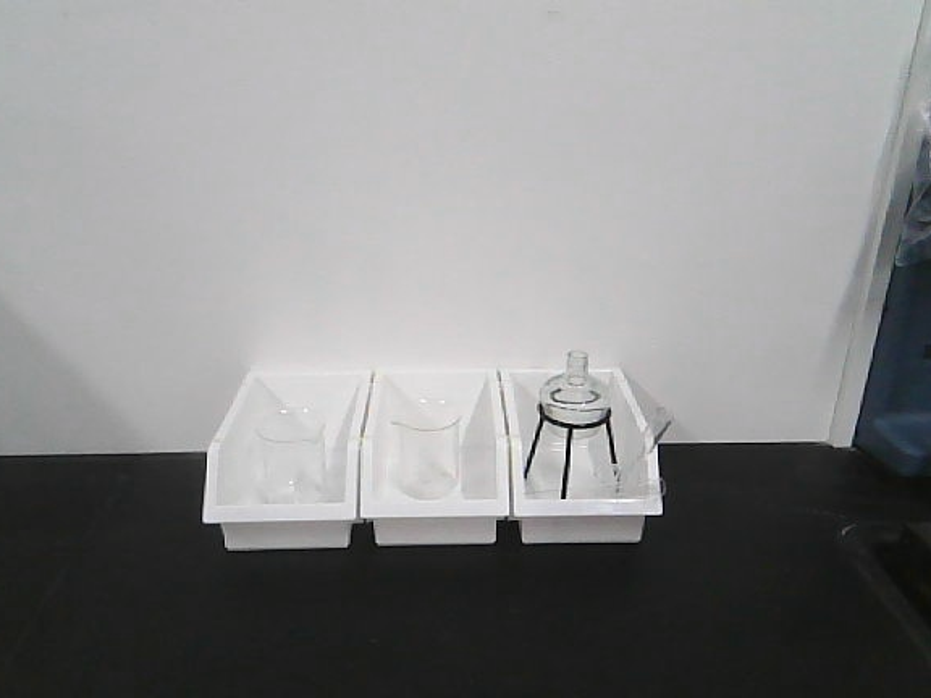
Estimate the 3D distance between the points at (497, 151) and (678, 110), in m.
0.208
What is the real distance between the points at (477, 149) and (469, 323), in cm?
21.0
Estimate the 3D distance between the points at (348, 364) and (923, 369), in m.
0.720
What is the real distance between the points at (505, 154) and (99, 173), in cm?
45.7
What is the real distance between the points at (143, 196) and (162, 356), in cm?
19.5
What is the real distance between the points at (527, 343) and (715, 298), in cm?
23.6
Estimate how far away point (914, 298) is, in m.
0.954
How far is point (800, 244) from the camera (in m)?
0.962
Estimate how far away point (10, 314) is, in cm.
94.7
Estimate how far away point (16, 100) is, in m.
0.855
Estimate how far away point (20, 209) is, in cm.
89.8
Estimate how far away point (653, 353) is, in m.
0.998
